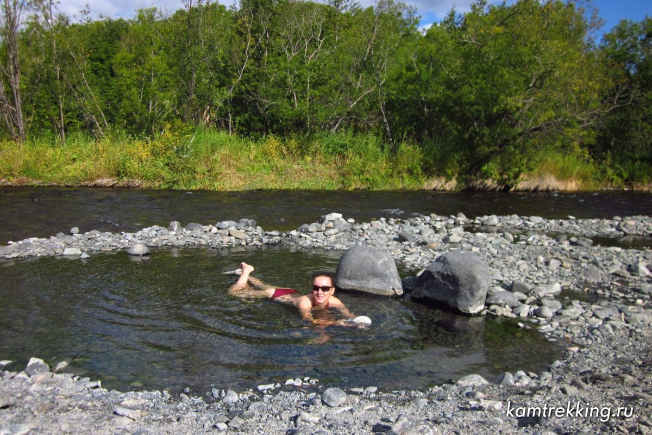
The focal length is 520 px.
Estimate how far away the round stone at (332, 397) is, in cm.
505.1
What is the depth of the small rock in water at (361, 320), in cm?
740.6
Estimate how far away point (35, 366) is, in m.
5.594
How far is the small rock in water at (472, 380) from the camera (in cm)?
557.8
